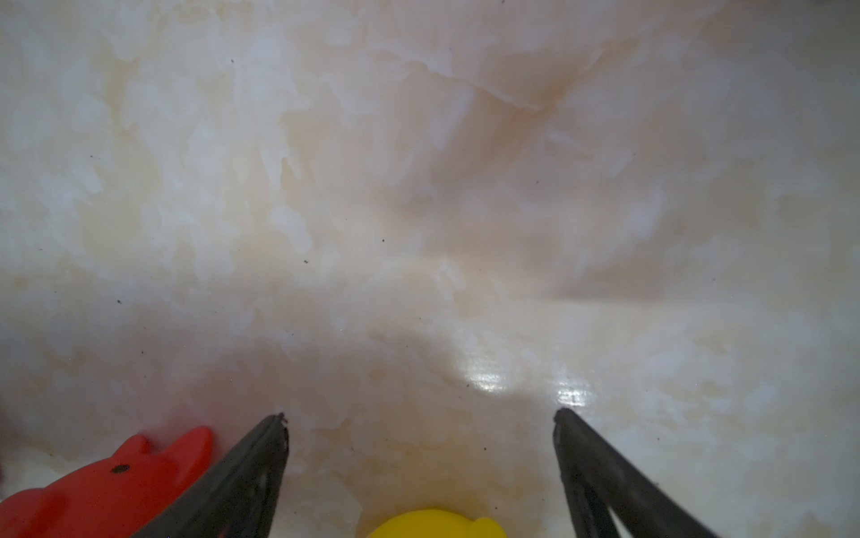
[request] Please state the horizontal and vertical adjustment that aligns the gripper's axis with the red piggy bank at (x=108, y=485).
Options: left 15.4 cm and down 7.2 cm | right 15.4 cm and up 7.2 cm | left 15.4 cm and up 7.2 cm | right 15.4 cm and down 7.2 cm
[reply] left 15.4 cm and down 7.2 cm
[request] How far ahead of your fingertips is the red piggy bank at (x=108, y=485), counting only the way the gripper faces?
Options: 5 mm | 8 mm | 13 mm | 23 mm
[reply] 23 mm
